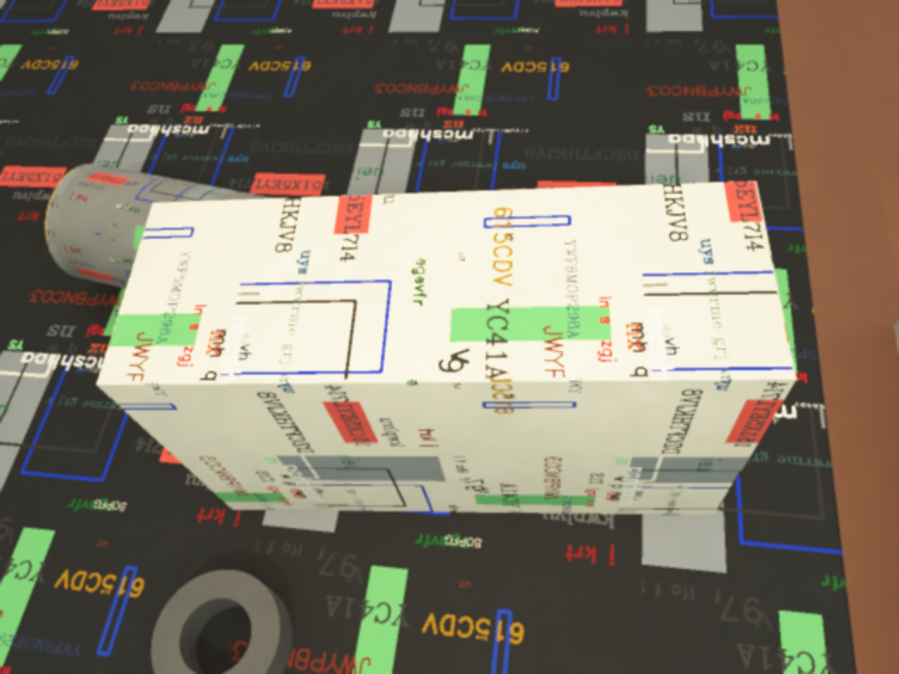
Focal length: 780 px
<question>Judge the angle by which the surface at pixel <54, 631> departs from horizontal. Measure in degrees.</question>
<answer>0 deg.</answer>
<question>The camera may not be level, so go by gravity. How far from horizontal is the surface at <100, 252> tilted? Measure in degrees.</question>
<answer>58 deg.</answer>
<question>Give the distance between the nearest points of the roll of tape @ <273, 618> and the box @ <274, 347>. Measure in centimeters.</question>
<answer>3.4 centimeters.</answer>
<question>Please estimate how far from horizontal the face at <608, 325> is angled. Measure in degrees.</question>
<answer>0 deg.</answer>
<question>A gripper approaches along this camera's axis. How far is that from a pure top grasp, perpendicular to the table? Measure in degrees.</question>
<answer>31 deg.</answer>
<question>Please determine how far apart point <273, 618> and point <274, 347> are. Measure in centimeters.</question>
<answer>13.8 centimeters.</answer>
